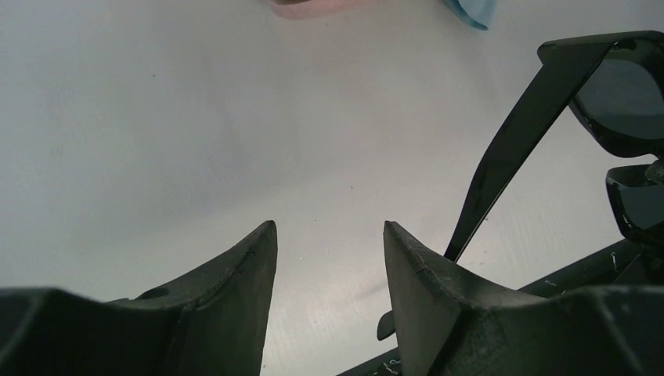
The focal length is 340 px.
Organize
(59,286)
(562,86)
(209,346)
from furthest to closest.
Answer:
(59,286)
(562,86)
(209,346)

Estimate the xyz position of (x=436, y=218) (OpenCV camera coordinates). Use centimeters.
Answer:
(8.2, 2.3, 27.3)

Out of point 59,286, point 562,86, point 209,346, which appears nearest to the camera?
point 209,346

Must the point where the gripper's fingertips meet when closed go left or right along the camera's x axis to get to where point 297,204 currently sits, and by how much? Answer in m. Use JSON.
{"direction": "left", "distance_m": 0.026}

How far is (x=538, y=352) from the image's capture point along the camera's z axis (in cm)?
4.3

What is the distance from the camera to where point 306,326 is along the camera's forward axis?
259 mm

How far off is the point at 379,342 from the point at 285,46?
240 mm

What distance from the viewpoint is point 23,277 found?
22.5 centimetres

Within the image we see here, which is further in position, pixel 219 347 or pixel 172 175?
pixel 172 175

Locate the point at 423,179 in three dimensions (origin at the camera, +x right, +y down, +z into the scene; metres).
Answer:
(0.071, -0.009, 0.270)

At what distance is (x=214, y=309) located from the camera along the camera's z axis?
0.071m

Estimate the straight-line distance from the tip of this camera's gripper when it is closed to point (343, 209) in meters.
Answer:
0.111

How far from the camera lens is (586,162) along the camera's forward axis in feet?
0.970

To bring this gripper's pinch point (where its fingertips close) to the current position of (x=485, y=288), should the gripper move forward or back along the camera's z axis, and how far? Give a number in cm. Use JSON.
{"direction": "back", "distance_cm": 7.4}

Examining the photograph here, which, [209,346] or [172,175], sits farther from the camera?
[172,175]

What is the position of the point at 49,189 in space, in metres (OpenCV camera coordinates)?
(-0.193, -0.001, 0.226)

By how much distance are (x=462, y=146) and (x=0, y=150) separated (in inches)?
12.95

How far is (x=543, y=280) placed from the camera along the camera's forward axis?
11.60 inches

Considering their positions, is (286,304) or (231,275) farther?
(286,304)

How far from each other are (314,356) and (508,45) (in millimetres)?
297

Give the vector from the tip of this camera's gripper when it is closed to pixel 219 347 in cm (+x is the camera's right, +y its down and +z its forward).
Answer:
(-2.3, 1.7, -7.6)

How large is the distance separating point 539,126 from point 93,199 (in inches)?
10.44

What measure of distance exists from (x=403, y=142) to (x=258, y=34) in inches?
5.33

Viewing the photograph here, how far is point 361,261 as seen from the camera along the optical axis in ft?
0.866

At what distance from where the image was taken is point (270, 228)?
0.447ft

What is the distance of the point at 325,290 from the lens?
26.0 cm

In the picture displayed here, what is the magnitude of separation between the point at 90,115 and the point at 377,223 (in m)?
0.218
